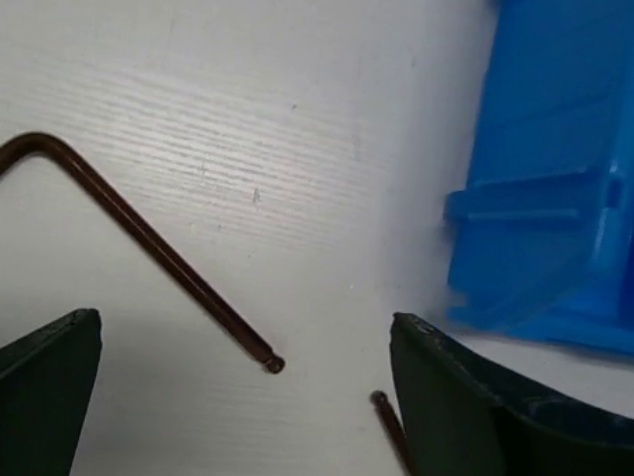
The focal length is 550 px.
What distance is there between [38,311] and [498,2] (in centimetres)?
31.2

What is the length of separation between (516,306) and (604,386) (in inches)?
6.33

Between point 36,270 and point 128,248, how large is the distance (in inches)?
1.79

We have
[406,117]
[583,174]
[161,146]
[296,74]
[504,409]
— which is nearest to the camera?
[504,409]

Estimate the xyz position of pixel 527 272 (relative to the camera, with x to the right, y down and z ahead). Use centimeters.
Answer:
(9.7, 1.6, 26.2)

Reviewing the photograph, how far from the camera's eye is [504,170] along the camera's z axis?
11.64 inches

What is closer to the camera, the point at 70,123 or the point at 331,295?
the point at 70,123

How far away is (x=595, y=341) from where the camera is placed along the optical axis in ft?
1.02

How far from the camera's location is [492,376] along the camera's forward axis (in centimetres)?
9.9

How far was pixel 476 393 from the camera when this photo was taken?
0.300 ft

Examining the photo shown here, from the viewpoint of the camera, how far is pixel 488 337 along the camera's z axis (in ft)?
1.14

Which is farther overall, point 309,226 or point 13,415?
point 309,226

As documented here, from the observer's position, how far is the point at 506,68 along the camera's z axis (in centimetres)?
31.6

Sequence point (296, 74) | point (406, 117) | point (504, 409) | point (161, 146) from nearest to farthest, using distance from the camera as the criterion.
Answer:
1. point (504, 409)
2. point (161, 146)
3. point (296, 74)
4. point (406, 117)

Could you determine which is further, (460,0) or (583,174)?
(460,0)

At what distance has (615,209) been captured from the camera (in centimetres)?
23.1

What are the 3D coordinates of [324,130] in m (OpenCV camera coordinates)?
(0.004, -0.059, 0.307)

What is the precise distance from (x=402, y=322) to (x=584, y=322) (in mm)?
212

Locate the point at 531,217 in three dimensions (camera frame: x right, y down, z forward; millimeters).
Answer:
(98, -9, 262)

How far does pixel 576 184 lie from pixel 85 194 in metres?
0.23

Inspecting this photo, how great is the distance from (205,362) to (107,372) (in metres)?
0.05

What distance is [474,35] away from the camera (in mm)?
340

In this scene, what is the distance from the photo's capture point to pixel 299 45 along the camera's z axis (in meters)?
0.30
